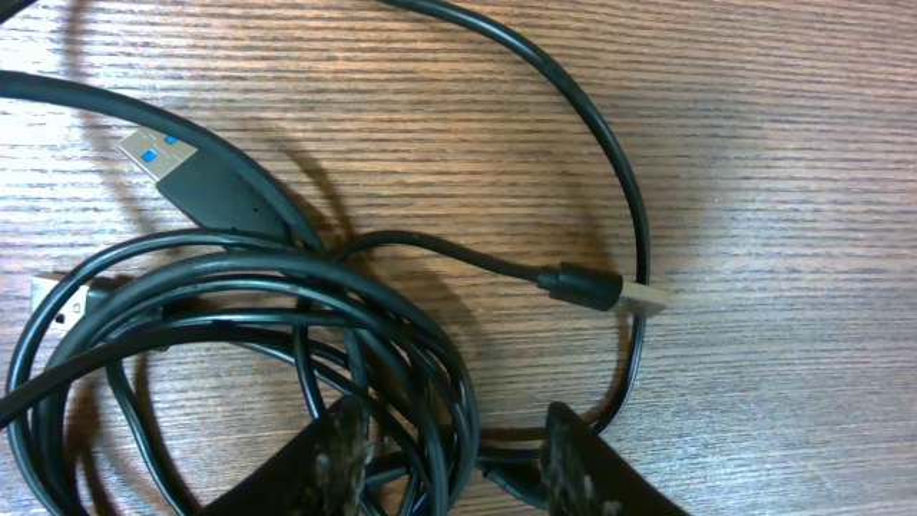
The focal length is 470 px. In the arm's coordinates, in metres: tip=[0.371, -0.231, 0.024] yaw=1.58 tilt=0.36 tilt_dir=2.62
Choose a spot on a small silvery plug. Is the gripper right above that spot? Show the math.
Small silvery plug: at (631, 293)
Spot straight below the gripper: (441, 385)
Gap right in the image ≈ 0.052 m
Gap up in the image ≈ 0.021 m
Image right, in the arm's axes = (cos(yaw), sin(yaw)) = (cos(1.58), sin(1.58)) = (-0.009, 1.000)
Image up, in the arm's axes = (-sin(yaw), cos(yaw)) = (-1.000, -0.009)
Move = gap right × image right + gap up × image up = 0.052 × (-0.009, 1.000) + 0.021 × (-1.000, -0.009) = (-0.021, 0.052) m
Goal = tip + move = (0.371, -0.231) + (-0.021, 0.052) = (0.350, -0.179) m
Length of the move = √((-0.021)² + 0.052²) = 0.056 m
Lined up (within 0.02 m)? 0.056 ≥ 0.02, so no
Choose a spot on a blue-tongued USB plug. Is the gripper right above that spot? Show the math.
Blue-tongued USB plug: at (179, 159)
Spot straight below the gripper: (441, 385)
Gap right in the image ≈ -0.060 m
Gap up in the image ≈ 0.054 m
Image right, in the arm's axes = (cos(yaw), sin(yaw)) = (cos(1.58), sin(1.58)) = (-0.009, 1.000)
Image up, in the arm's axes = (-sin(yaw), cos(yaw)) = (-1.000, -0.009)
Move = gap right × image right + gap up × image up = -0.060 × (-0.009, 1.000) + 0.054 × (-1.000, -0.009) = (-0.053, -0.060) m
Goal = tip + move = (0.371, -0.231) + (-0.053, -0.060) = (0.318, -0.291) m
Length of the move = √((-0.053)² + (-0.060)²) = 0.080 m
Lined up (within 0.02 m)? 0.080 ≥ 0.02, so no
